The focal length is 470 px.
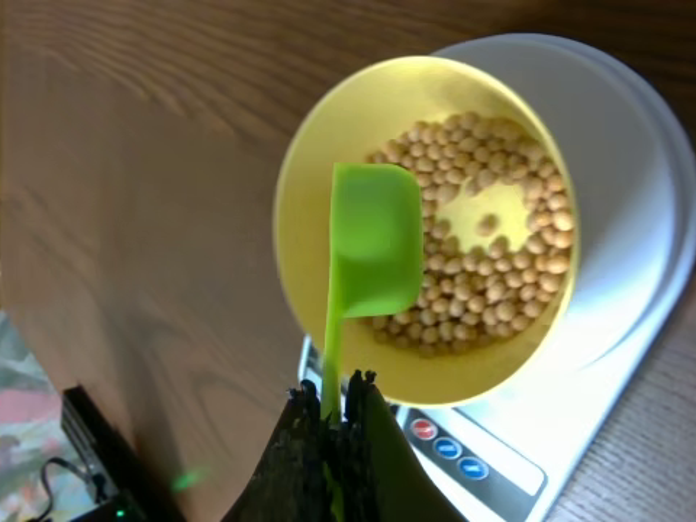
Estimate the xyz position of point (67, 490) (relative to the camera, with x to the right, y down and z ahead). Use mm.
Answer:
(-324, 265, 522)

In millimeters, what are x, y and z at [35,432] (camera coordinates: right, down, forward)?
(-693, 381, 998)

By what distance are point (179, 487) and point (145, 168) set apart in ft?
1.017

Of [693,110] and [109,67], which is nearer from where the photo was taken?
[693,110]

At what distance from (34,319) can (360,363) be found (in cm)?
69.8

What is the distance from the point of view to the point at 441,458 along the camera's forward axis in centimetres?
23.9

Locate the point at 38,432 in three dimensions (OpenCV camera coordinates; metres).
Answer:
(-0.690, 0.383, 1.004)

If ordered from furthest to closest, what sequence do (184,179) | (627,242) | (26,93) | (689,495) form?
(26,93) > (184,179) > (689,495) > (627,242)

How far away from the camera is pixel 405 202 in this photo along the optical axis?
0.122 m

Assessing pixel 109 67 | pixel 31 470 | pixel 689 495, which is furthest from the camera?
pixel 31 470

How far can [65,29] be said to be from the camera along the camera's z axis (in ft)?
1.688

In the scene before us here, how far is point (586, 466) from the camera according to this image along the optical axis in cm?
21.3

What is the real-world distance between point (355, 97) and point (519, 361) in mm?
109

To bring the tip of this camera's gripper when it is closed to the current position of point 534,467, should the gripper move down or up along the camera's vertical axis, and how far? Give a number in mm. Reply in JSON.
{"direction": "down", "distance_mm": 54}

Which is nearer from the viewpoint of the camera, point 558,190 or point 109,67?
point 558,190

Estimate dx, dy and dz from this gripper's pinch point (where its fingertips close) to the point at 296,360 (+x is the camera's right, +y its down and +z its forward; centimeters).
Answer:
(-3.0, 3.4, 22.9)

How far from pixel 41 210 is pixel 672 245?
0.704 meters

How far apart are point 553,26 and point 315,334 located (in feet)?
0.540

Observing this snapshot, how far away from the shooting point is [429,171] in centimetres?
19.4

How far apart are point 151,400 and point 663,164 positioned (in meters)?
0.468

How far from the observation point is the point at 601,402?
0.606ft

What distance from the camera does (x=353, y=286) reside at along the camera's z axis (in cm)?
11.7

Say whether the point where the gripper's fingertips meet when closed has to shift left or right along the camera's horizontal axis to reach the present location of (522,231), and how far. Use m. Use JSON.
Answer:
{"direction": "right", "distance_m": 0.069}

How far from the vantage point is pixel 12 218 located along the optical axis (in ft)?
2.331

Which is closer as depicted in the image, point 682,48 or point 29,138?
point 682,48

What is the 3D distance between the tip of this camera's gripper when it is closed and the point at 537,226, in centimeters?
11.6

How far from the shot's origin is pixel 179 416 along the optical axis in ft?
1.425
